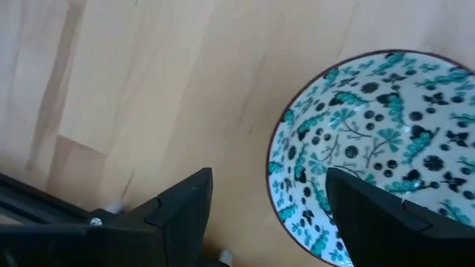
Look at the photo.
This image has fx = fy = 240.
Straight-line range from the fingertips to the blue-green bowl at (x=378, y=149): 5 in.
